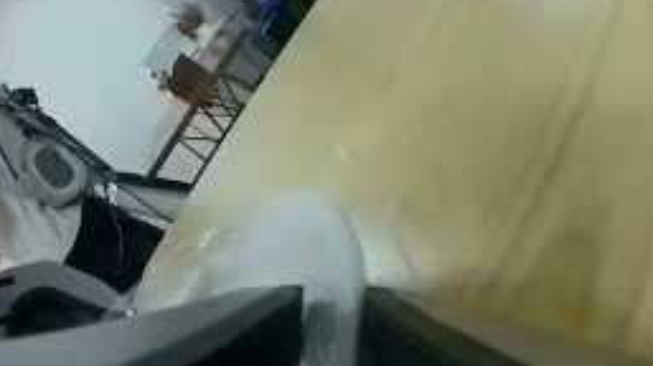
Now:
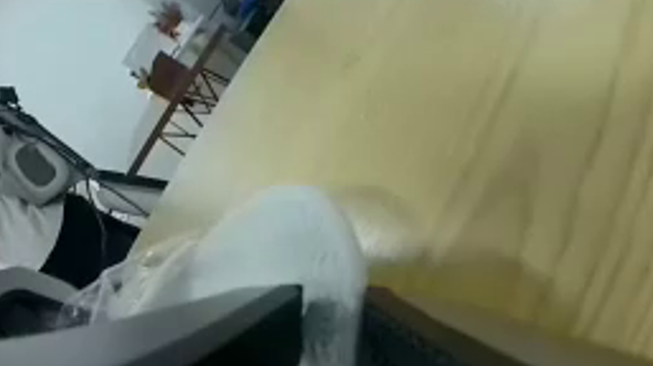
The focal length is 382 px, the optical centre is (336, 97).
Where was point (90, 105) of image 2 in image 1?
[109, 107]
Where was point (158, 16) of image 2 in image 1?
[180, 18]
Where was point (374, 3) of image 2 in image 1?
[411, 22]
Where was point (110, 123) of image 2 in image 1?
[129, 125]
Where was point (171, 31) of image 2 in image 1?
[192, 33]
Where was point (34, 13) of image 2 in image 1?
[55, 13]
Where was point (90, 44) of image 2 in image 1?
[110, 44]
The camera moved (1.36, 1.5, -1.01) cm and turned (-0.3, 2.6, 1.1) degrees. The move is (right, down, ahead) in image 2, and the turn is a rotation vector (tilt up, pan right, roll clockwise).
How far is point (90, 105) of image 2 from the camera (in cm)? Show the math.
Same point in image 1: (109, 107)
Lens distortion: too large to triangulate
Estimated depth: about 288.7 cm
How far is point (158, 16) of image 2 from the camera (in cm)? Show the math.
Same point in image 1: (180, 18)
Lens distortion: too large to triangulate
Estimated depth: about 221.3 cm
